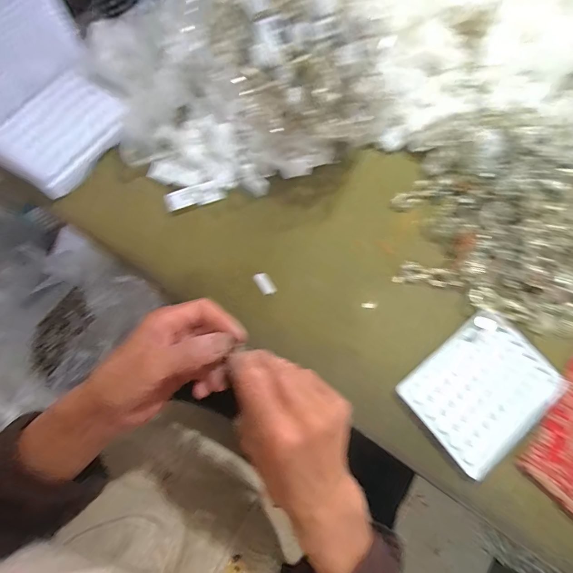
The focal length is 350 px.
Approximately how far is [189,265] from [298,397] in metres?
0.182

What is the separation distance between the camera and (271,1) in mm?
308

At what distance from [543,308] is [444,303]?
0.096 m

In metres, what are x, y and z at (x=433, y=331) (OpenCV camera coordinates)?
(0.142, 0.044, 0.335)

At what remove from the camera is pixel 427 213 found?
1.228ft

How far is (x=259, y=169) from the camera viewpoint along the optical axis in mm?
372

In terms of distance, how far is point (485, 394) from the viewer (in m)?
0.321

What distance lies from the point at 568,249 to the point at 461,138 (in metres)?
0.164

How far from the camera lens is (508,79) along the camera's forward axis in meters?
0.396

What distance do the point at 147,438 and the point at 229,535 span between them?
0.144 metres

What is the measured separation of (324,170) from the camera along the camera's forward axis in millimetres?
386

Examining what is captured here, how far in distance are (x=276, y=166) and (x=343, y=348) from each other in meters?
0.204

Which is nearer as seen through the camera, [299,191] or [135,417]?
[135,417]

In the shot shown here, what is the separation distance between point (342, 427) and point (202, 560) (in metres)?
0.182

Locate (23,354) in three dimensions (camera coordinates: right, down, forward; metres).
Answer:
(-0.606, 0.157, 0.798)

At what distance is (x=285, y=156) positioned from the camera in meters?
0.370

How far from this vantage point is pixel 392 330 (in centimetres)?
33.3

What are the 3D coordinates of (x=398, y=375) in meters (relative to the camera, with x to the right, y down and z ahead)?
(0.104, 0.082, 0.320)

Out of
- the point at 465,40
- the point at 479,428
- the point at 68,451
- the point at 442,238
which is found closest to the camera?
the point at 68,451

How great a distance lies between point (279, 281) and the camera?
353 millimetres

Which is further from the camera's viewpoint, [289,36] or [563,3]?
[563,3]

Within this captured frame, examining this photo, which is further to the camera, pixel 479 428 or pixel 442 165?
pixel 442 165

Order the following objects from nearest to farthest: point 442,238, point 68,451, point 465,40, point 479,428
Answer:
point 68,451 < point 479,428 < point 442,238 < point 465,40
